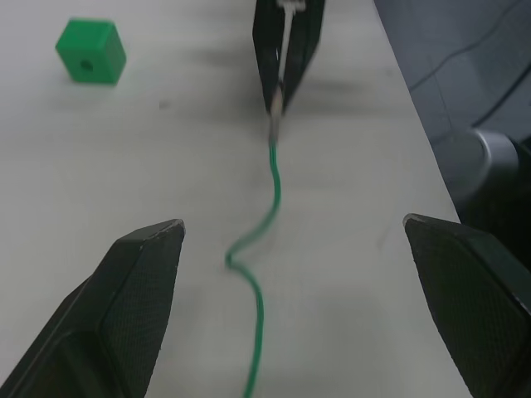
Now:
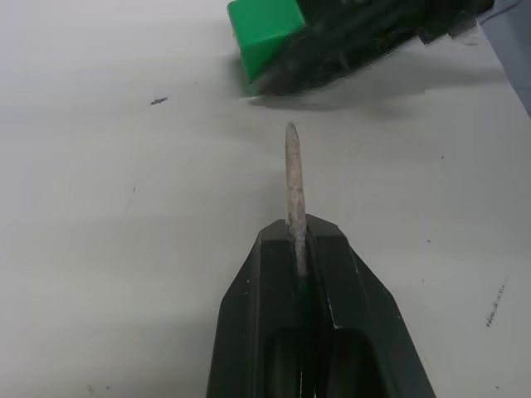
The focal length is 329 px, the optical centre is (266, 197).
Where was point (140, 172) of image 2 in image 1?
[153, 153]
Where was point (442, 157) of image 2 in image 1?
[362, 148]
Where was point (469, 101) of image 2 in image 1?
[385, 113]
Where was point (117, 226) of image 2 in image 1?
[138, 187]
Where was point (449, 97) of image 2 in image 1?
[371, 110]
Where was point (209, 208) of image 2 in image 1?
[202, 176]
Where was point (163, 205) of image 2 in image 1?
[170, 174]
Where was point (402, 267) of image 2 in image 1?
[329, 214]
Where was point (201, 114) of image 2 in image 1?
[197, 116]
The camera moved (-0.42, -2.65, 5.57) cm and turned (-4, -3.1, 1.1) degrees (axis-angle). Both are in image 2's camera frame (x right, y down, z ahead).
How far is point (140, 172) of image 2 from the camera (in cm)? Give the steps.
Match in image 1: (153, 153)
Lens distortion: small
With the camera's turn undone = (153, 153) rotated by (4, 3.1, -1.1) degrees = (170, 132)
Disparity in y = 132 - 172 = -40 px
Pixels from centre = 132 - 197 = -65 px
Depth = (focal length * move down - pixels from centre * move ahead) / disparity = (329 * (-2.65) - (-65) * 5.57) / (-40) = (-871.85 - (-362.05)) / (-40) = -509.8 / (-40) = 12.7 cm
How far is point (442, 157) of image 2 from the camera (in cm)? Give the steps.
Match in image 1: (362, 148)
Lens distortion: small
With the camera's turn undone = (362, 148) rotated by (4, 3.1, -1.1) degrees = (382, 121)
Disparity in x = 382 - 442 = -60 px
Pixels from centre = 382 - 266 = 116 px
Depth = (focal length * move right - pixels from centre * move ahead) / disparity = (329 * (-0.42) - 116 * 5.57) / (-60) = (-138.18 - 646.12) / (-60) = -784.3 / (-60) = 13.1 cm
